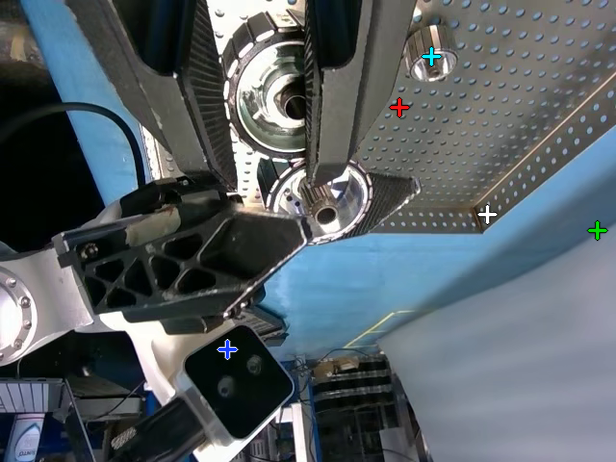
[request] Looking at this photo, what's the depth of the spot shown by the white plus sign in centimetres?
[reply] 42.9 centimeters
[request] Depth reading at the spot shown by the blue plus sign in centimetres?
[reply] 16.2 centimeters
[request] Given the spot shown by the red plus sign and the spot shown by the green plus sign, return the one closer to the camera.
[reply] the spot shown by the red plus sign
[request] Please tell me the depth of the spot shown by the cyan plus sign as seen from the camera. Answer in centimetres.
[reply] 24.6 centimeters
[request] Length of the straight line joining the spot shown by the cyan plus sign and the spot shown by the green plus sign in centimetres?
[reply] 50.9 centimeters
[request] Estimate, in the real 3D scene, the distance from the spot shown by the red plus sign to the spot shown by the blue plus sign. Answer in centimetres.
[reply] 23.1 centimeters
